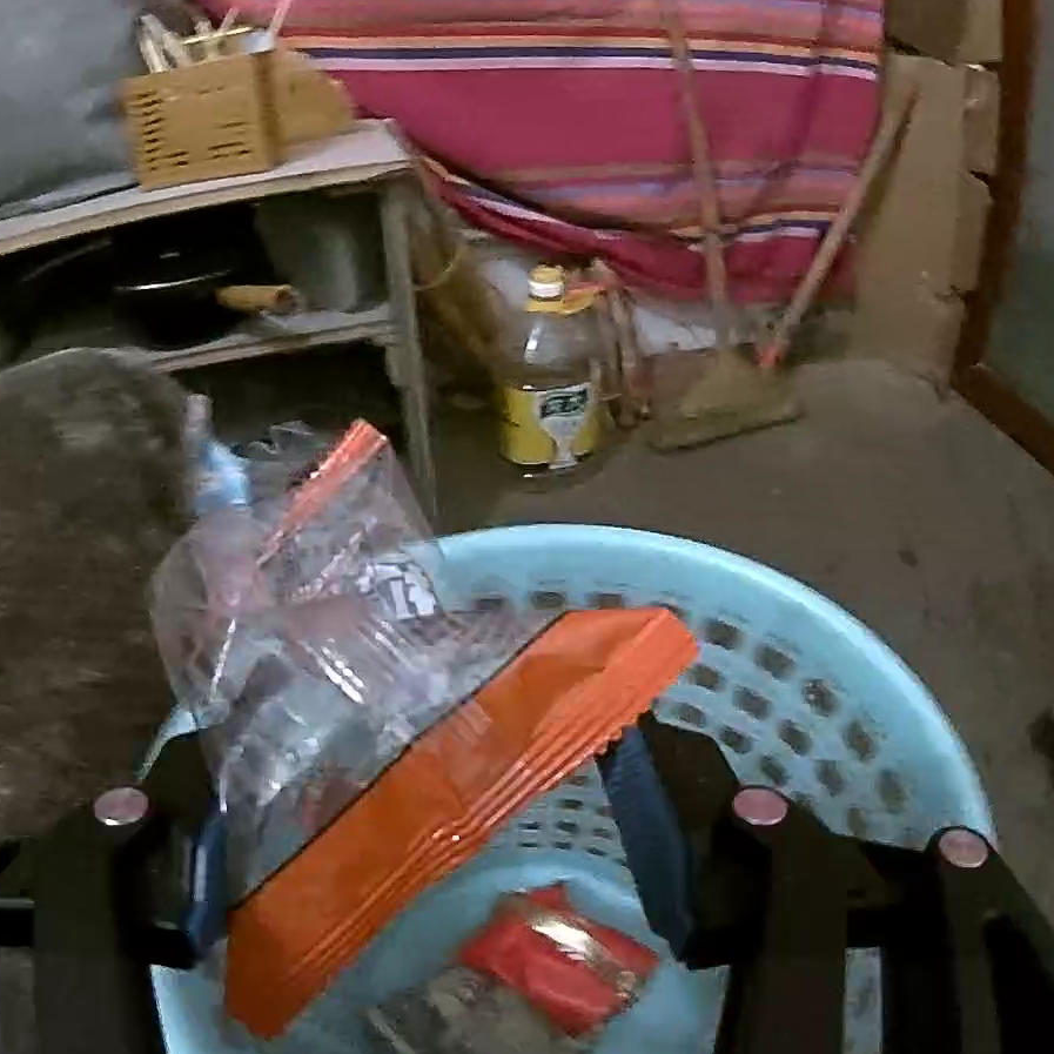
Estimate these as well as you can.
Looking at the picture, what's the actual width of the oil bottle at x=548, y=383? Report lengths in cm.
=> Approximately 15.0 cm.
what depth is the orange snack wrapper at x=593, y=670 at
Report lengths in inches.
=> Approximately 3.7 in.
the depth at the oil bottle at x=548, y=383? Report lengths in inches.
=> Approximately 41.7 in.
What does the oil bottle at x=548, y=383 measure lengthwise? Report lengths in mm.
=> Approximately 314 mm.
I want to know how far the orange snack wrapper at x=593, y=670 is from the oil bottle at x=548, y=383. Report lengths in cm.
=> Approximately 98.9 cm.
